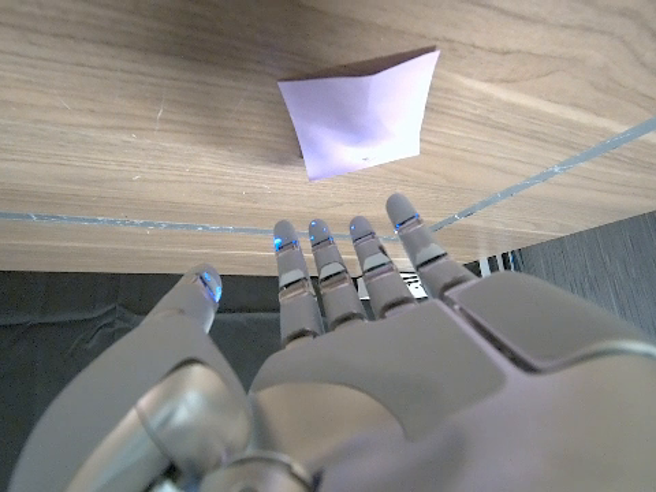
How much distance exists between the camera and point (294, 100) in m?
0.156

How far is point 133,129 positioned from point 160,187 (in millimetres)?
72

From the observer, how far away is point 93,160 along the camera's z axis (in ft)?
0.636

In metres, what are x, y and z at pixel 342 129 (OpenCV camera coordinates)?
(0.007, -0.062, 0.178)

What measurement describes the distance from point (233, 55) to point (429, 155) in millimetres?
145

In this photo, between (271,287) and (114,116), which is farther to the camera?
(271,287)

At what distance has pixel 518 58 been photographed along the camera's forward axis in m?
0.148

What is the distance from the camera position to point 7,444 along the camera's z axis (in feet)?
1.279

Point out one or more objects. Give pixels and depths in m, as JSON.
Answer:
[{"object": "sticky note", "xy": [358, 108], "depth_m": 0.165}]

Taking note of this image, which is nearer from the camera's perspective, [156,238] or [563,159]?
[563,159]

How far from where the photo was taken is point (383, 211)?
1.032ft

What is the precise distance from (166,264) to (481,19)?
18.62 inches

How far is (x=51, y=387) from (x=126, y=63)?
51.6 cm

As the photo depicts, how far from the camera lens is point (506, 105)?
17.9cm

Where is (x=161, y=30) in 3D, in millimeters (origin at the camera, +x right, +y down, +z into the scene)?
(-66, -78, 118)

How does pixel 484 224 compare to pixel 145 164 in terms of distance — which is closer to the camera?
pixel 145 164

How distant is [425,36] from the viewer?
132 mm

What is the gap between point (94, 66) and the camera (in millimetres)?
129
